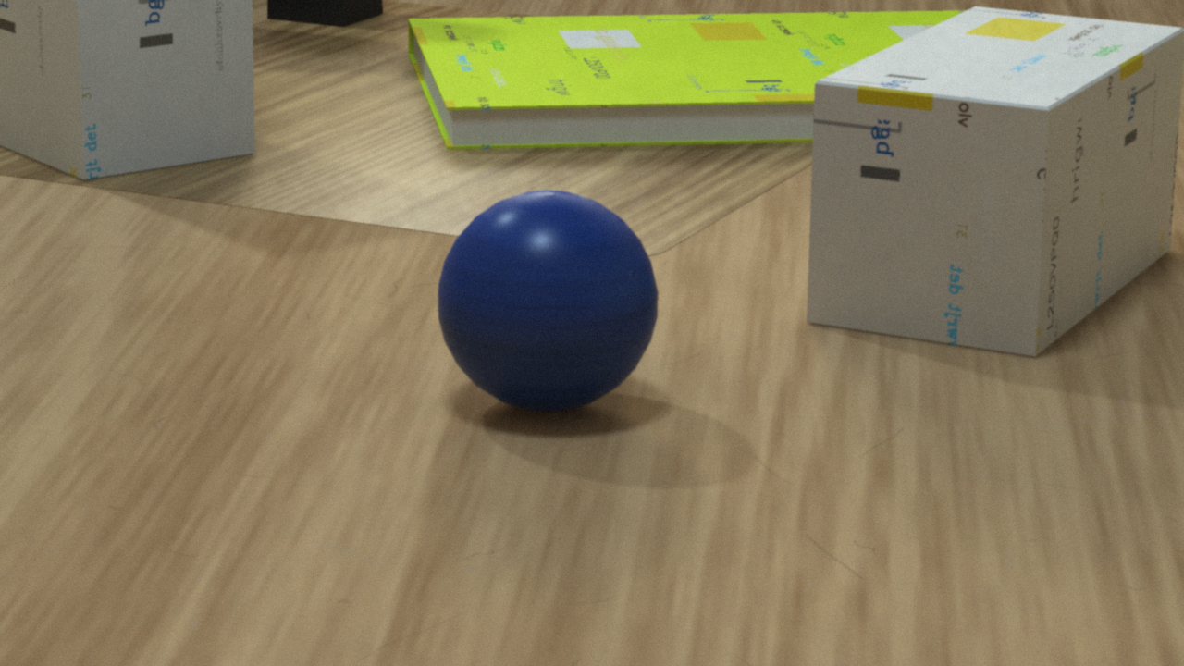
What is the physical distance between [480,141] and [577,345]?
0.316 m

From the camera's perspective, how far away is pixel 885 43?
118.5 cm

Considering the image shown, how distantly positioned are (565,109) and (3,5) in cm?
19.6

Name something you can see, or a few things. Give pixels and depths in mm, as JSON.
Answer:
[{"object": "ball", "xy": [548, 301], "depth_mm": 764}, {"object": "book", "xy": [640, 75], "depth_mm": 1122}]

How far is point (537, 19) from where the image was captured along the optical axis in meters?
1.220

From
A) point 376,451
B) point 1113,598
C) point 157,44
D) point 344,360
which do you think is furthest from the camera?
point 157,44

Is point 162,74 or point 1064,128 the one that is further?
point 162,74

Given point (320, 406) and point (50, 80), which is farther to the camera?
point (50, 80)

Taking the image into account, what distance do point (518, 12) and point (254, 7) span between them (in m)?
0.113

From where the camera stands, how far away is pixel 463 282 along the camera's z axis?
0.774 meters

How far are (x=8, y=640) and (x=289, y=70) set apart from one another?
57.2cm

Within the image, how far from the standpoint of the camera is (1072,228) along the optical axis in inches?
33.85

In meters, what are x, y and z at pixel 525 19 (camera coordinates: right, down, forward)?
(-0.026, -0.124, 1.220)

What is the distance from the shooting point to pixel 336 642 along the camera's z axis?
2.124ft

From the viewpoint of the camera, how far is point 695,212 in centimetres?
99.4

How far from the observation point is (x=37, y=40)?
1.031 metres

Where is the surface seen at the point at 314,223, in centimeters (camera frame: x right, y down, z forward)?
(-8.8, -3.5, 97.5)

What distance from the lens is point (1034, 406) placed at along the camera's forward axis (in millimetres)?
806
